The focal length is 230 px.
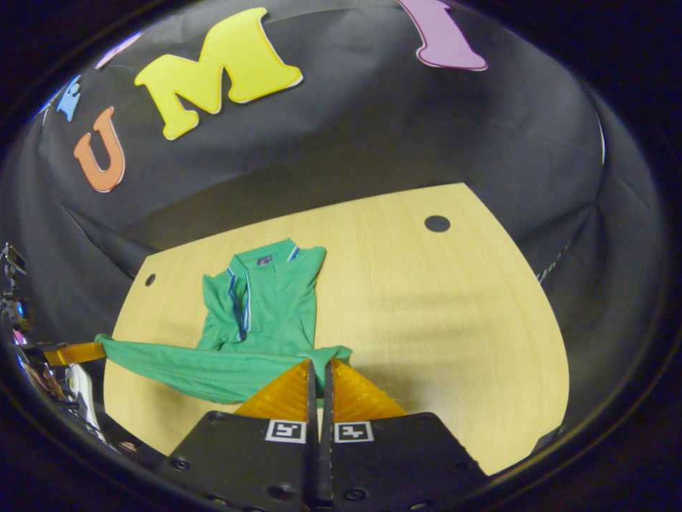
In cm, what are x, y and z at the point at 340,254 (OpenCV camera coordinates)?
(0.0, -0.4, 45.3)

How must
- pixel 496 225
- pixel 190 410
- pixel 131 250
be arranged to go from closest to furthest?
pixel 190 410
pixel 496 225
pixel 131 250

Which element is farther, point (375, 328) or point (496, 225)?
point (496, 225)

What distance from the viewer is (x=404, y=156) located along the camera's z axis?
0.442m

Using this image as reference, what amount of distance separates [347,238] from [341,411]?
1.387 ft

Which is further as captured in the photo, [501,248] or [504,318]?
[501,248]

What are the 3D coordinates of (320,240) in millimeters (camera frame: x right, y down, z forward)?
(-46, -40, 499)

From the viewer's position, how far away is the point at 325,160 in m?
0.444

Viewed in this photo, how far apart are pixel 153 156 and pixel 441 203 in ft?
2.410

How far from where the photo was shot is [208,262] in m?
0.533

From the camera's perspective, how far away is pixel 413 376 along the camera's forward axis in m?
0.259

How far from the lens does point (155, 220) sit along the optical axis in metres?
0.523

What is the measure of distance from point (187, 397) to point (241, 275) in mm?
320

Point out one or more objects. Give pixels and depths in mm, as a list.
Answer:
- table [450, 320]: 306 mm
- shirt [258, 313]: 378 mm

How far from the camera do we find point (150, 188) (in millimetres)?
433

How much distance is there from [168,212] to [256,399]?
0.667 meters

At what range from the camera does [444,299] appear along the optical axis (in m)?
0.333

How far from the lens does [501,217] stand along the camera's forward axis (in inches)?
19.93
